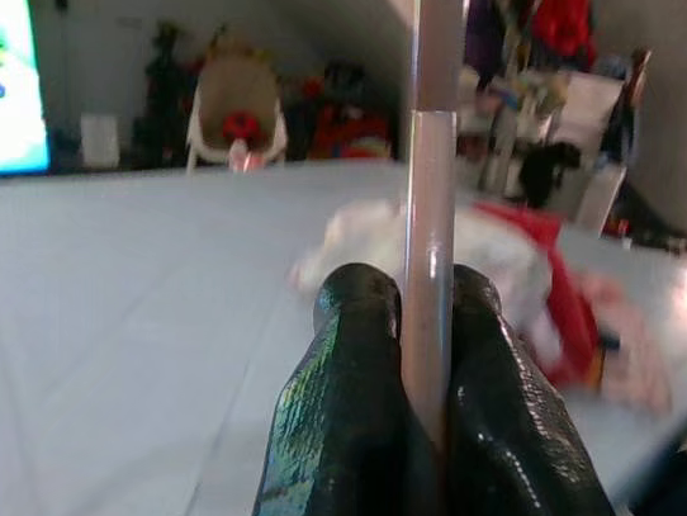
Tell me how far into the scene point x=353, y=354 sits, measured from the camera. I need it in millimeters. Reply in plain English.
It's 68 mm away.
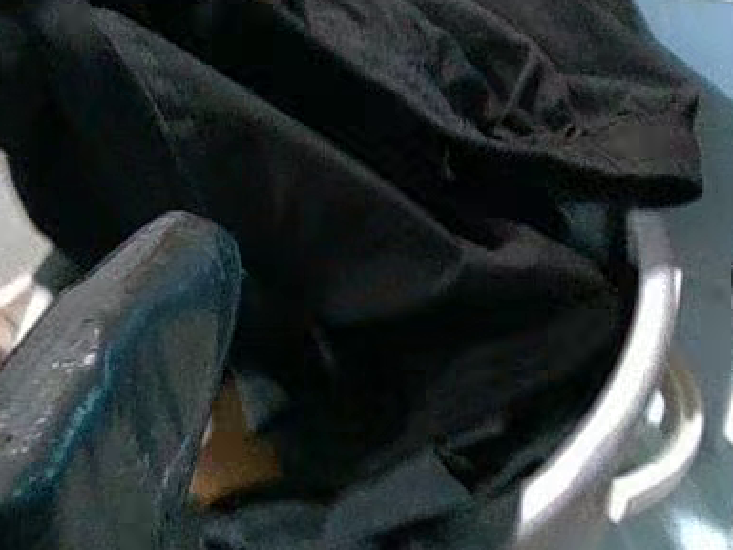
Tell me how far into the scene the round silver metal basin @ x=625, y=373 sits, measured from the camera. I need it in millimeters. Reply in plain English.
It's 300 mm away.
